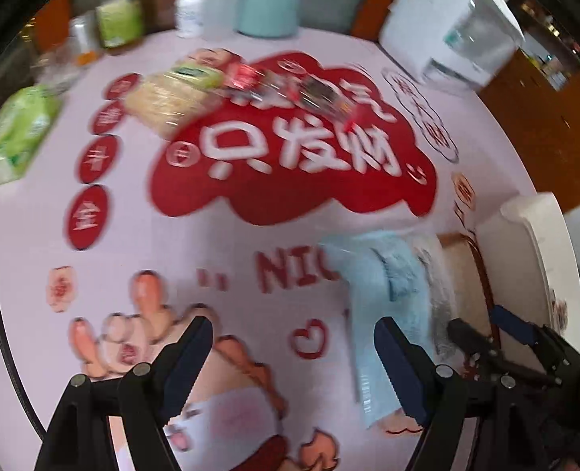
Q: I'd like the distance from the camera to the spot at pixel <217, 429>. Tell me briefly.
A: Somewhere near 13.0 centimetres.
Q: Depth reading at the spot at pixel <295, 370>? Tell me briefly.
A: 15.8 centimetres or so.
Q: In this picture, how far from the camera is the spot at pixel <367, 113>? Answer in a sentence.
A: It's 28.3 centimetres away.
